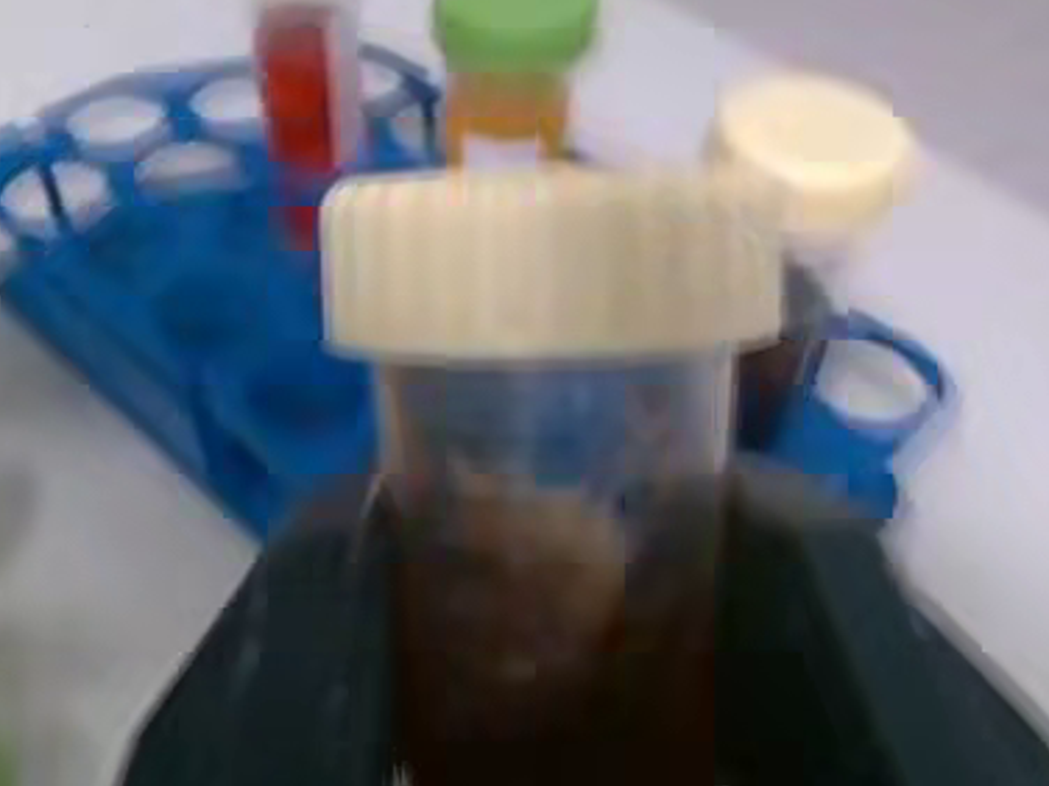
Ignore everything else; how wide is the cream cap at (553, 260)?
1.3 centimetres.
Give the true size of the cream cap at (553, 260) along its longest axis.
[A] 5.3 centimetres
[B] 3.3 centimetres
B
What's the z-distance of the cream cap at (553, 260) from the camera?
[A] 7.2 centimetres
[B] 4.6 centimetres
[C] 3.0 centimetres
A
